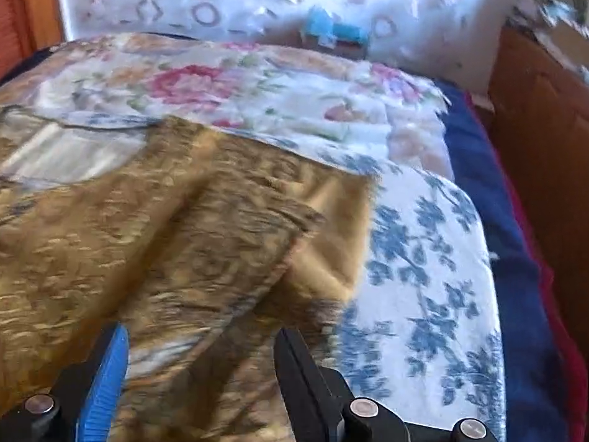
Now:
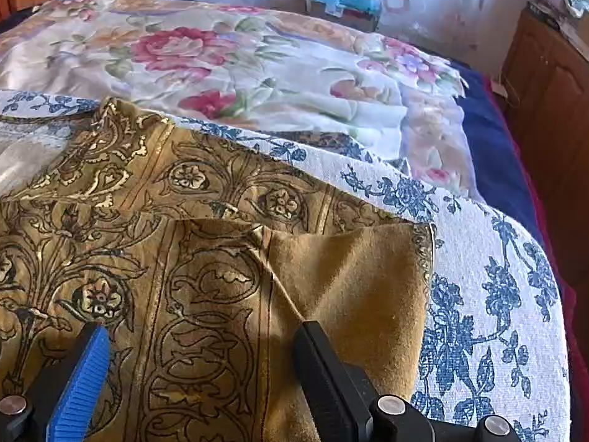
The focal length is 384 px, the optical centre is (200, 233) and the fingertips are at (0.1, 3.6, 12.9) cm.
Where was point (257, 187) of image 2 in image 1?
[269, 162]
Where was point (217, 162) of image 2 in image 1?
[244, 151]
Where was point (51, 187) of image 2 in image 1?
[142, 166]
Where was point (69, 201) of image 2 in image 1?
[158, 174]
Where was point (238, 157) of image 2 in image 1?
[256, 147]
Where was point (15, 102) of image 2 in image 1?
[95, 118]
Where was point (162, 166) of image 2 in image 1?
[211, 153]
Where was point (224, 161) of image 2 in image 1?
[249, 150]
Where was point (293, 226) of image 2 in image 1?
[291, 180]
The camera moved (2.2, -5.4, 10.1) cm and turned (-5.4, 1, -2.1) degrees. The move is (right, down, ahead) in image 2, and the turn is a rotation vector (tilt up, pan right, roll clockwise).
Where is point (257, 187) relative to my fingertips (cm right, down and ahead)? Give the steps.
Same point in image 1: (269, 162)
Lens distortion: small
Corrected for the turn = (269, 162) rotated by (5.4, -1, 2.1) degrees = (267, 127)
Parallax in y = 127 - 187 = -60 px
Pixels from centre = 127 - 233 = -106 px
Depth = (focal length * move down - pixels from centre * move ahead) / parallax = (384 * (-5.4) - (-106) * 10.1) / (-60) = (-2073.6 - (-1070.6)) / (-60) = -1003 / (-60) = 16.7 cm
Right of the camera = (x - centre x) * depth / focal length = (257 - 200) * 16.7 / 384 = 2.5 cm
Down from the camera = (y - centre y) * depth / focal length = (187 - 233) * 16.7 / 384 = -2.0 cm
From the fingertips = (right, down, depth) - fingertips = (2.5, -2.0, 16.7) - (0.1, 3.6, 12.9) = (2.4, -5.6, 3.8) cm
Between the fingers? no
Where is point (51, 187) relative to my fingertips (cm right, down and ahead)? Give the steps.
Same point in image 1: (142, 166)
Lens distortion: too large to triangulate
Depth by eye ≈ 16.2 cm
Right of the camera ≈ -6.7 cm
Down from the camera ≈ -2.1 cm
From the fingertips = (right, down, depth) - fingertips = (-6.7, -2.1, 16.2) - (0.1, 3.6, 12.9) = (-6.8, -5.7, 3.3) cm
Between the fingers? no
